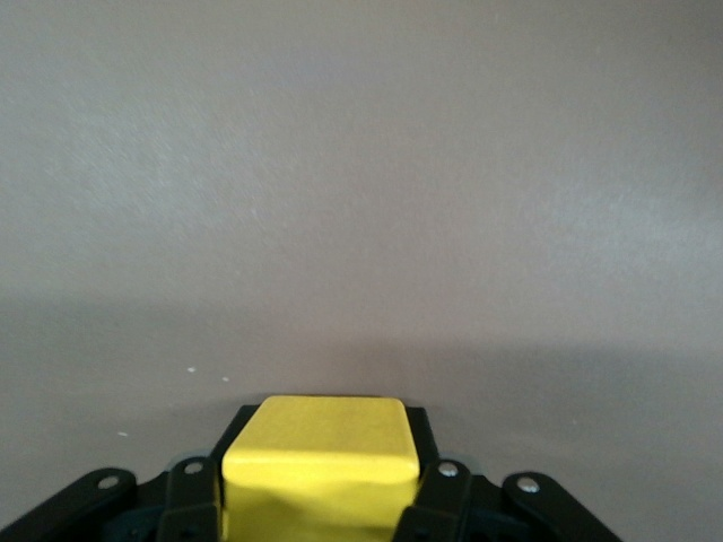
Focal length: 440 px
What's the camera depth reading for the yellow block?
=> 108 millimetres
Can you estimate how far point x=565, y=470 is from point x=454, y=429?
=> 44 millimetres
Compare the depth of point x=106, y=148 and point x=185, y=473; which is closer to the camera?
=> Point x=185, y=473
